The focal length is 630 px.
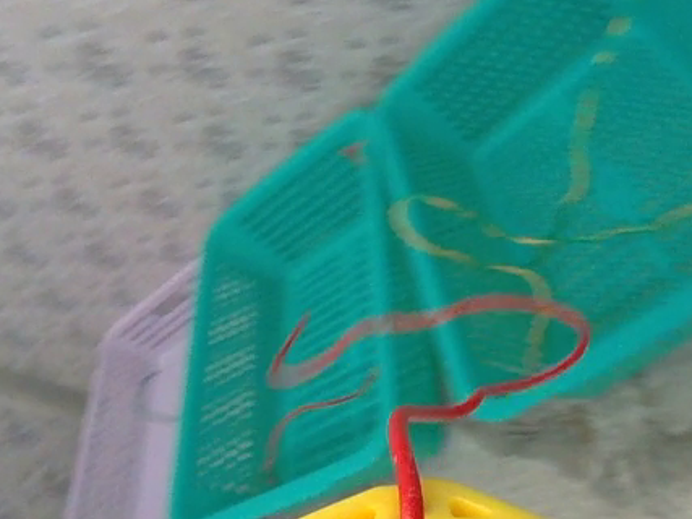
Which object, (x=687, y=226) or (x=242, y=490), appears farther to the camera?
(x=242, y=490)

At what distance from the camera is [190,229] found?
0.752 metres

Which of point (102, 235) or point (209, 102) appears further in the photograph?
point (102, 235)

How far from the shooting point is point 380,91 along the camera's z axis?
2.033 feet

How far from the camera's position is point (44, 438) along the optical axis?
3.134ft

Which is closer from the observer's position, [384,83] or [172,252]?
[384,83]

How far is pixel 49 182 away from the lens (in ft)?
2.258

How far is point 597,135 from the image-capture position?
0.509 m

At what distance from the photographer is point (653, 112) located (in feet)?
1.567

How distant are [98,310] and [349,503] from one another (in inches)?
33.27

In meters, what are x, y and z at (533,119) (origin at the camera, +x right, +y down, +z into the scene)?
(0.173, -0.129, 0.571)

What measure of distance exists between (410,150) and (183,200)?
287mm

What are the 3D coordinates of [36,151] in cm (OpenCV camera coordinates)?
(-30.5, -10.6, 65.6)

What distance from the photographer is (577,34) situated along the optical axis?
21.26 inches

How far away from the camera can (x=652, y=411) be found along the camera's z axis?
386mm

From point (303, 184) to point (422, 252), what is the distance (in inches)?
9.87

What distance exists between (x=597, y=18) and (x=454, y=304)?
29.8 cm
